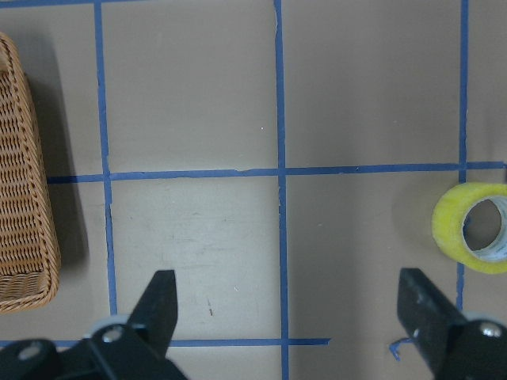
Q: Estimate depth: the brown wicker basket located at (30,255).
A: 50.1 centimetres
